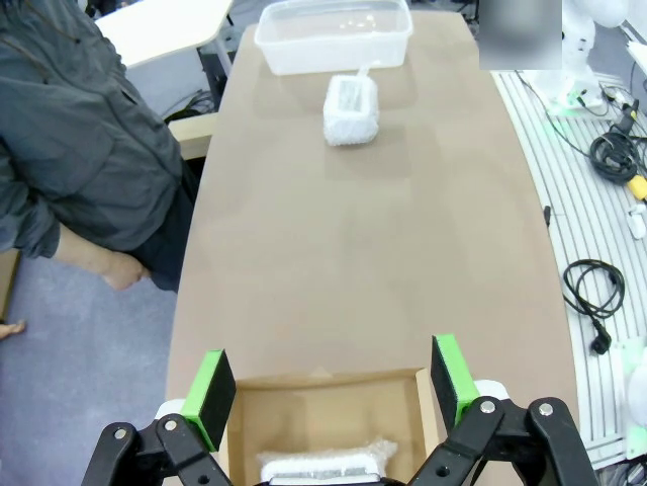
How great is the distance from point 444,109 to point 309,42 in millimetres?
298

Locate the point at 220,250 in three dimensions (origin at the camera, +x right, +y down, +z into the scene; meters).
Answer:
(-0.171, 0.003, 0.579)

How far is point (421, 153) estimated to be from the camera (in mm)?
616

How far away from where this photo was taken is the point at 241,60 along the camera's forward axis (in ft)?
2.65

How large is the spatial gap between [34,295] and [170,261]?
164.8cm

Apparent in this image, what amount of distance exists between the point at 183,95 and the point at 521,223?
2293 mm

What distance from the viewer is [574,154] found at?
739 mm

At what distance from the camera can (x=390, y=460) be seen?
41.4 centimetres

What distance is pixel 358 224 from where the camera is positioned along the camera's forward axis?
1.869ft

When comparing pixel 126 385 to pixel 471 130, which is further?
pixel 126 385

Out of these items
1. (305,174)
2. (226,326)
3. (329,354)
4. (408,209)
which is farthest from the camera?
(305,174)

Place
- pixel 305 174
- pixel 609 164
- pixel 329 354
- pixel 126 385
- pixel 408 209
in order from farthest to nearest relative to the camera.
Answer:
pixel 126 385 > pixel 609 164 > pixel 305 174 > pixel 408 209 > pixel 329 354

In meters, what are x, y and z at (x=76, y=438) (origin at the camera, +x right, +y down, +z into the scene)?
(-1.221, 0.927, 1.320)

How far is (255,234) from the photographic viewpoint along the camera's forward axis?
585 millimetres

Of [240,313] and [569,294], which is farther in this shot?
[569,294]

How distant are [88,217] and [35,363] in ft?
5.29

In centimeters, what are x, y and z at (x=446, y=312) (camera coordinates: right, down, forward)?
(16.8, 8.9, 49.2)

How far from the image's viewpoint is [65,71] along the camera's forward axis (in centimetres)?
47.2

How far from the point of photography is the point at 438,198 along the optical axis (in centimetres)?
57.2

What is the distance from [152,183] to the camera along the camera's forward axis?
0.68m

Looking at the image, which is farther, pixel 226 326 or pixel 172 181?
pixel 172 181

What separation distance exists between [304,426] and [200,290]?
262 millimetres

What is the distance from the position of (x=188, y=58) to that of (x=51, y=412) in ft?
8.30
